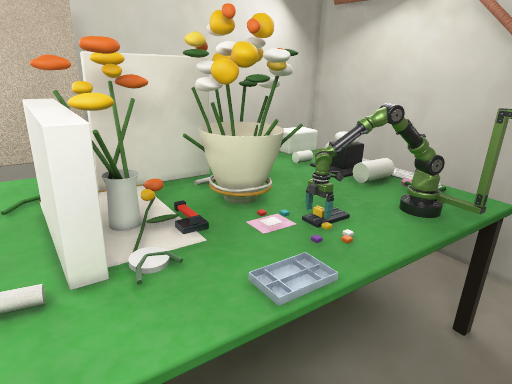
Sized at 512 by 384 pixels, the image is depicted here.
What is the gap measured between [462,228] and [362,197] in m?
0.44

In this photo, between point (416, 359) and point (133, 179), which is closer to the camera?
point (133, 179)

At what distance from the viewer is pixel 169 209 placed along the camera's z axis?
58.11 inches

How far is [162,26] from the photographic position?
2.53 meters

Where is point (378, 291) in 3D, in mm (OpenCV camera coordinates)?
(773, 628, 2242)

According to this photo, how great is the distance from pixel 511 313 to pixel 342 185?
4.264 feet

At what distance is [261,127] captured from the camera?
156.3 centimetres

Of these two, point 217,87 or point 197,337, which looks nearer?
point 197,337

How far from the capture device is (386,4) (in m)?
2.76

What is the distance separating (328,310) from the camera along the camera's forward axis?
2.05 m

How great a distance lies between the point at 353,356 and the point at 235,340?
3.776 feet

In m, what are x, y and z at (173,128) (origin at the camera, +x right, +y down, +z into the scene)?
(-0.409, -0.315, 1.764)

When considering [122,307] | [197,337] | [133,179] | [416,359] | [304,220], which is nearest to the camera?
[197,337]

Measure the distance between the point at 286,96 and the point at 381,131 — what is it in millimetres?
936

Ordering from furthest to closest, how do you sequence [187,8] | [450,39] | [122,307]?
[187,8], [450,39], [122,307]

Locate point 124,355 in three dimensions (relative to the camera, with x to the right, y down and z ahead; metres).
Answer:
(-0.277, 0.344, 0.747)

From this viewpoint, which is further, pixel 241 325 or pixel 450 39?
pixel 450 39

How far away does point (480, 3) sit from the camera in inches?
88.20

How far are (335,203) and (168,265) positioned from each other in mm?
842

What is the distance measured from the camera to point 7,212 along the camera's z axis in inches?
54.68

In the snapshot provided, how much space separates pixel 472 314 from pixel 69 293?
1.89m

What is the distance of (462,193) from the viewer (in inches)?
71.12

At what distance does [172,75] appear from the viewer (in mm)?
1683
